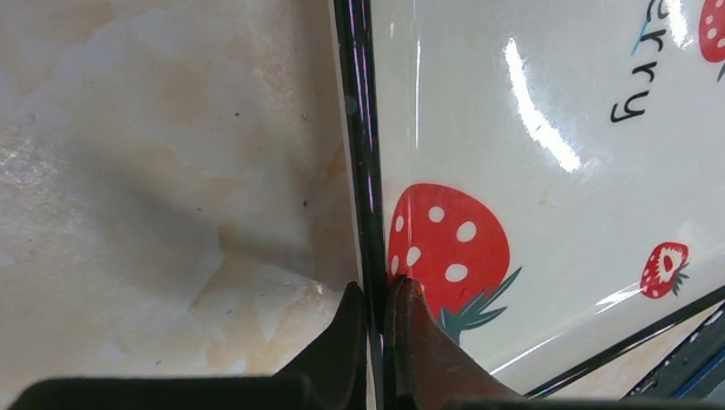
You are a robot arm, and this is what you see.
camera to the spot at (74, 198) distance pls
[cm] Number only. 10.6
How far does the spot at (186, 289) lie from the point of view of this shot? [cm] Number only. 12.9
Depth estimate for the spot at (469, 127), please. [cm] Number only. 13.8
How much distance separates the camera from the spot at (166, 14)? [cm] Number only. 9.6
Distance of the spot at (455, 169) from camera < 30 centimetres? (yes/no) Yes.
how far away is the spot at (289, 1) from the camera in this shot
[cm] Number only. 10.3
Need depth of the spot at (640, 143) from the camera. [cm] Number only. 17.5
